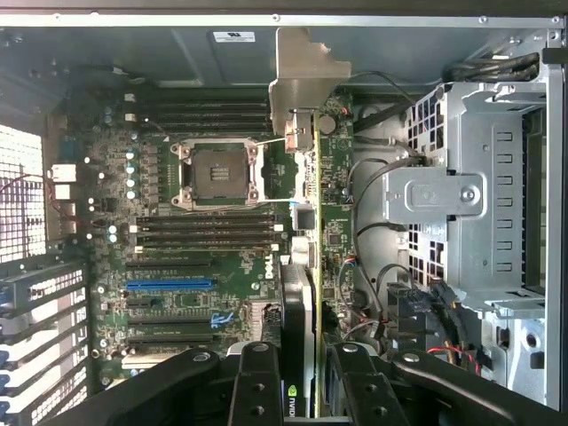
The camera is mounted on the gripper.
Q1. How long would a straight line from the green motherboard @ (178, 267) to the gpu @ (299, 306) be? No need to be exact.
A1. About 11 in.

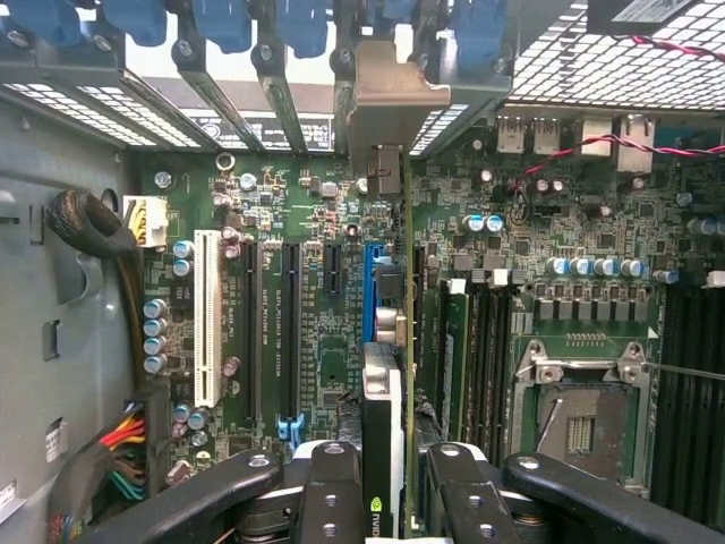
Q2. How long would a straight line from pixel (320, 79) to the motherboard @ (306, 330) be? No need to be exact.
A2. About 5 in.

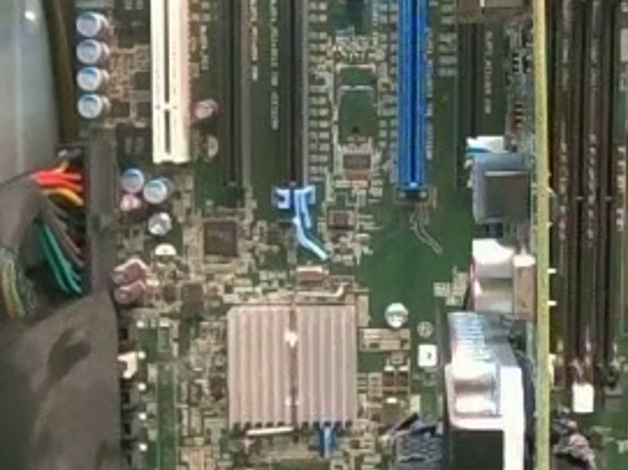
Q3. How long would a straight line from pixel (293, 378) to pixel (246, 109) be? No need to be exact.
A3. About 4 in.

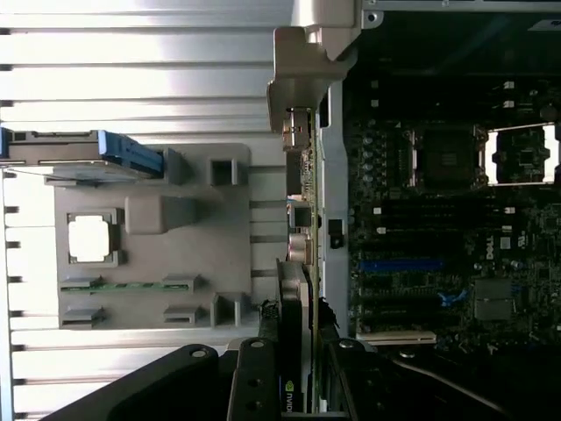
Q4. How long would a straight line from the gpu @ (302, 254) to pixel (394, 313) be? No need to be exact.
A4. About 11 in.

